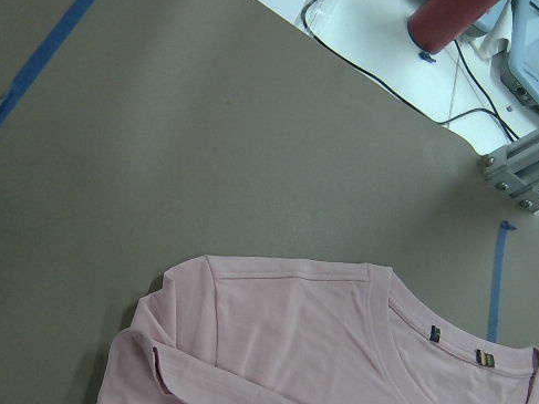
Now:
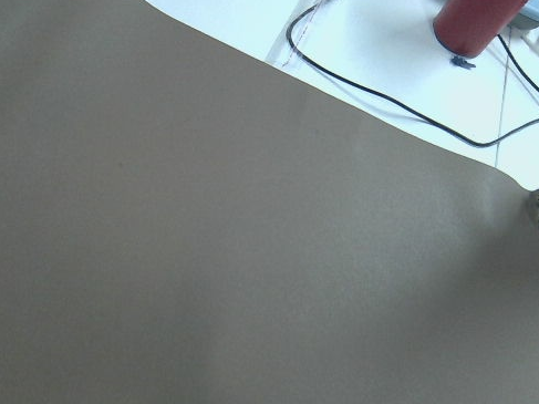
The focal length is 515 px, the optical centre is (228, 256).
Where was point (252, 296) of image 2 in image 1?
[314, 201]
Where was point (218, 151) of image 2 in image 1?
[288, 100]
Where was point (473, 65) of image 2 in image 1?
[434, 60]
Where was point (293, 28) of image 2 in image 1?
[307, 11]
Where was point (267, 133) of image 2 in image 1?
[318, 92]
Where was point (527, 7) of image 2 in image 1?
[479, 20]
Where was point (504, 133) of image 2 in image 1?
[452, 116]
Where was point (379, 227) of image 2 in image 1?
[388, 166]
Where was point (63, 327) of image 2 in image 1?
[203, 206]
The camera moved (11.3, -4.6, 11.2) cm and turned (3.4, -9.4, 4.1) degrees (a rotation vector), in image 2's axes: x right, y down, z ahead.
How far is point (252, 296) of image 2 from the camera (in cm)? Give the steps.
Match in image 1: (314, 201)
Lens distortion: small
With the camera's turn undone = (314, 201) rotated by (-3.4, 9.4, -4.1) degrees = (400, 221)
Parallax in x = 400 − 252 = 148 px
Pixels from centre = 400 − 228 = 172 px
Depth = (focal length × move right − pixels from centre × move ahead) / parallax = (515 × 11.3 − 172 × 11.2) / 148 = (5819.5 − 1926.4) / 148 = 3893.1 / 148 = 26.3 cm
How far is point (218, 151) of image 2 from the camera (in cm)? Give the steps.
Match in image 1: (288, 100)
Lens distortion: small
With the camera's turn undone = (288, 100) rotated by (-3.4, 9.4, -4.1) degrees = (364, 122)
Parallax in x = 364 − 218 = 146 px
Pixels from centre = 364 − 228 = 136 px
Depth = (focal length × move right − pixels from centre × move ahead) / parallax = (515 × 11.3 − 136 × 11.2) / 146 = (5819.5 − 1523.2) / 146 = 4296.3 / 146 = 29.4 cm
